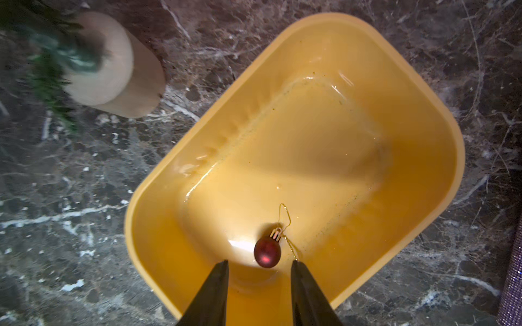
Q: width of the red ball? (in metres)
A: roughly 0.027 m
